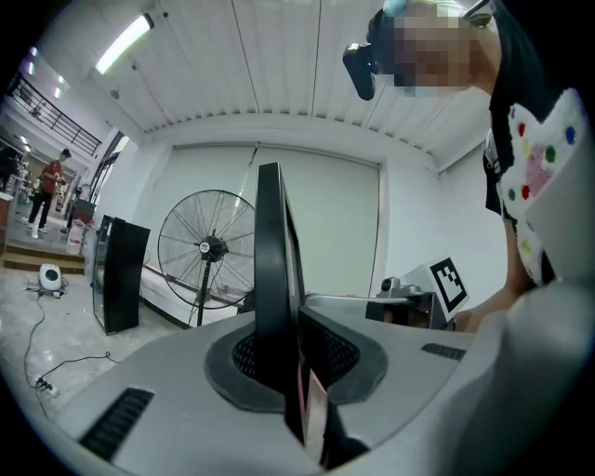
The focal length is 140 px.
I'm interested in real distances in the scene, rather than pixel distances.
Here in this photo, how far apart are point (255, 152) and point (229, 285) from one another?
5.969 ft

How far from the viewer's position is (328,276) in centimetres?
147.7

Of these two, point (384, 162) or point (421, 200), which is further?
point (384, 162)

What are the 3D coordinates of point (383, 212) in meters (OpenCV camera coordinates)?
(1.062, -0.308, 1.516)

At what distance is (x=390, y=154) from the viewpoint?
1.507 m

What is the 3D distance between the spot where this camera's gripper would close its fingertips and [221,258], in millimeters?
923

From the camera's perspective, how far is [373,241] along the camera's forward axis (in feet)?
5.057

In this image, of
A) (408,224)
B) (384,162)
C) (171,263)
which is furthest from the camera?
(384,162)

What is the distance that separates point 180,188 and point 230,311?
1.892m

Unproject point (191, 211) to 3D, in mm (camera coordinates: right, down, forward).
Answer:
(-698, -179, 817)

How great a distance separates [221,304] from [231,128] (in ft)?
7.144

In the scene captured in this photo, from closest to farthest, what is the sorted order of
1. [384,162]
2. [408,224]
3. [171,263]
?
[171,263] < [408,224] < [384,162]

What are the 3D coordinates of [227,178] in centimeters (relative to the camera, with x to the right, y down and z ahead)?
(-91.9, -80.0, 171.0)

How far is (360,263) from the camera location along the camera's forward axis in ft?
4.911

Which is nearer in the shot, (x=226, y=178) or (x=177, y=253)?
(x=177, y=253)

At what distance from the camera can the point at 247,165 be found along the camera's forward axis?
1744 mm

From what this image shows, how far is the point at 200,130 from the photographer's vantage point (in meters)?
1.624

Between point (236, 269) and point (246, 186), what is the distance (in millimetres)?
1219

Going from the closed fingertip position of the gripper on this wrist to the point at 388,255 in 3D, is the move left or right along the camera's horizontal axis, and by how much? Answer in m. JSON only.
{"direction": "right", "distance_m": 0.952}

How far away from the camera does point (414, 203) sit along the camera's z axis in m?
1.387

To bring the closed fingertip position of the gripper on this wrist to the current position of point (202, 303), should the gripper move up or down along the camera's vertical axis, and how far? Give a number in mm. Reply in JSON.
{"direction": "down", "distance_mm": 390}

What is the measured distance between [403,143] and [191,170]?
3190mm

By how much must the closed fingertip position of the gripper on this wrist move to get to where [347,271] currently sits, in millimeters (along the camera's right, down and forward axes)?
(569, 315, 1374)

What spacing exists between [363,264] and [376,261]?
6.08 inches

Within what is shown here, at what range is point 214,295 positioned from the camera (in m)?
0.828

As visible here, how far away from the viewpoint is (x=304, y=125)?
5.071 feet

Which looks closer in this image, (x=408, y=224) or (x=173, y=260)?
(x=173, y=260)
